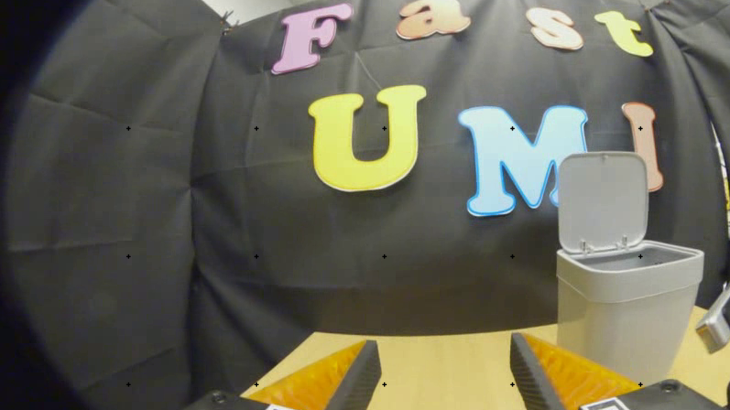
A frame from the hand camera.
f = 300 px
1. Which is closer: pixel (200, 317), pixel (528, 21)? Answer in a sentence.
Pretty sure it's pixel (528, 21).
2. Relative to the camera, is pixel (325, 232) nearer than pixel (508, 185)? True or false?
false
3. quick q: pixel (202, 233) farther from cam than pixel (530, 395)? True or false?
true
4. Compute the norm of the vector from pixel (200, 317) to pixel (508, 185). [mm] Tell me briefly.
1250 mm
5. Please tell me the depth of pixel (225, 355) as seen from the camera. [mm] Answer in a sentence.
It's 967 mm away.
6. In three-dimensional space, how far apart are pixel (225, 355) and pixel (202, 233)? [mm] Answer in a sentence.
I get 560 mm.
